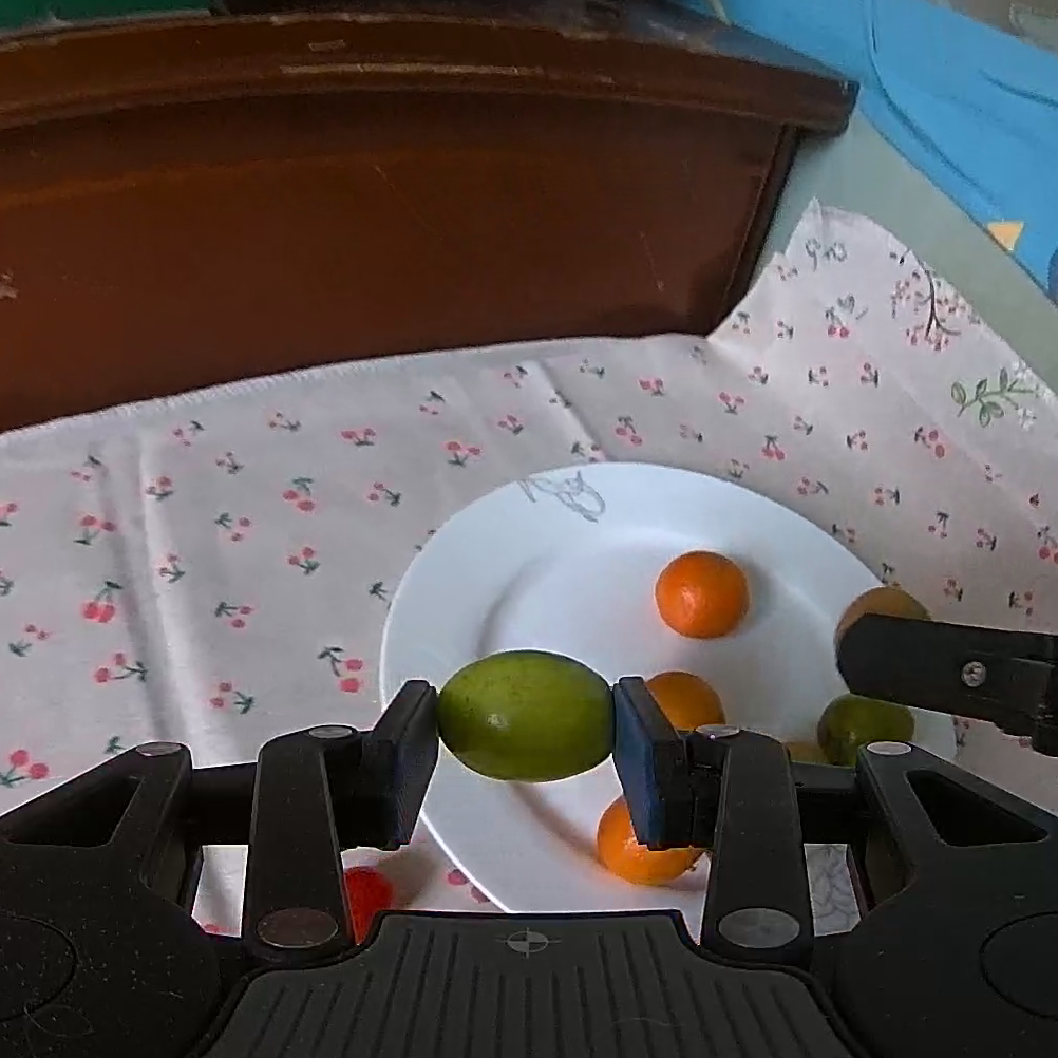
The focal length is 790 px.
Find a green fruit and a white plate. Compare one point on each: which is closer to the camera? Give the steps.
Green fruit: at (520, 714), depth ≈ 14.4 cm
White plate: at (555, 562), depth ≈ 28.9 cm
Depths: 14.4 < 28.9
Closer: green fruit
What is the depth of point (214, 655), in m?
0.24
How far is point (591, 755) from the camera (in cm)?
14.6
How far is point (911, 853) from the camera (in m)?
0.07
